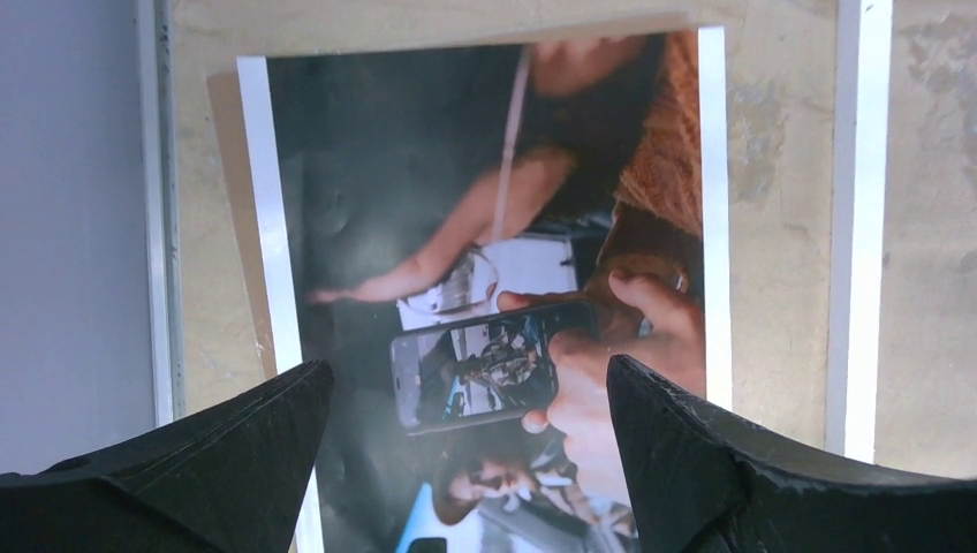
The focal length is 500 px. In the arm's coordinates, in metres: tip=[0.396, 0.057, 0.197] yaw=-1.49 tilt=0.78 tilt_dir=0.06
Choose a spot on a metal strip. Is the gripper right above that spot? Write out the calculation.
Metal strip: at (860, 97)
Where the gripper would land: (475, 305)
Gap right in the image ~ 0.251 m
Gap up in the image ~ 0.139 m
Image right, in the arm's axes = (cos(yaw), sin(yaw)) = (cos(-1.49), sin(-1.49)) = (0.081, -0.997)
Image up, in the arm's axes = (-sin(yaw), cos(yaw)) = (0.997, 0.081)
Move = gap right * image right + gap up * image up = 0.251 * (0.081, -0.997) + 0.139 * (0.997, 0.081) = (0.159, -0.239) m
Target = tip + move = (0.396, 0.057) + (0.159, -0.239) = (0.555, -0.182) m
Distance to move = sqrt(0.159**2 + (-0.239)**2) = 0.287 m
Lined up (within 0.02 m)? 0.287 >= 0.02, so no
